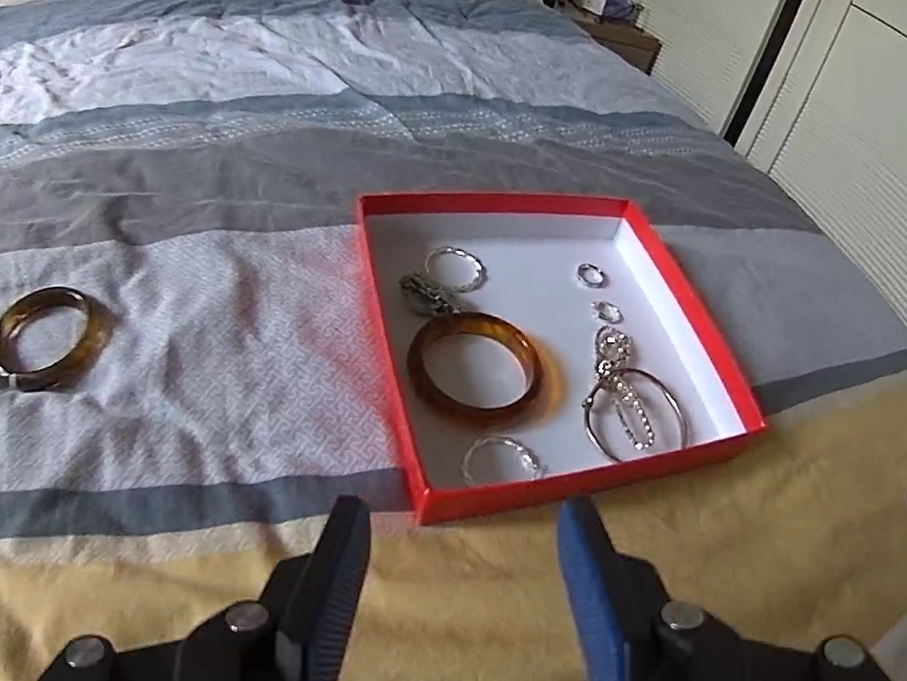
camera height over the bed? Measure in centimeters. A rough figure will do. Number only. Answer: 24
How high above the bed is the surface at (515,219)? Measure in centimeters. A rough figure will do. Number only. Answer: 2
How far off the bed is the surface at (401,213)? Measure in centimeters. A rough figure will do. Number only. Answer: 3
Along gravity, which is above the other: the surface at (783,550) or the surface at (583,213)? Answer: surface at (583,213)
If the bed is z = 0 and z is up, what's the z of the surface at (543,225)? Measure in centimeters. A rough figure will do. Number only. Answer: 2
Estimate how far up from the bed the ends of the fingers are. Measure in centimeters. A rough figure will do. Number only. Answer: 12
